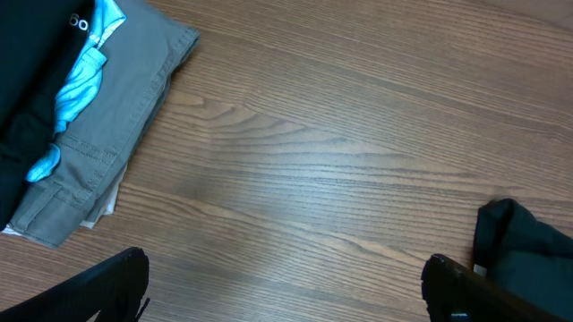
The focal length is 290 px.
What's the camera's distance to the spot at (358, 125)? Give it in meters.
It's roughly 0.379 metres from the lens.

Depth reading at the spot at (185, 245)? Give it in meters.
Looks like 0.337 metres.

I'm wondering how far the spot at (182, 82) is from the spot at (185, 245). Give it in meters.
I get 0.196 metres.

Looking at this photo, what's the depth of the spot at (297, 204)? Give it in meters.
Close to 0.358 metres.

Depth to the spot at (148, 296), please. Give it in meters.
It's roughly 0.327 metres from the lens.

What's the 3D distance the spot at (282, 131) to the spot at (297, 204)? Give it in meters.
About 0.092 metres apart.

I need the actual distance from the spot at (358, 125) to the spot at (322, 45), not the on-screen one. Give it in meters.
Approximately 0.117 metres.

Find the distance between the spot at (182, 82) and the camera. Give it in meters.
Depth: 0.358 metres.

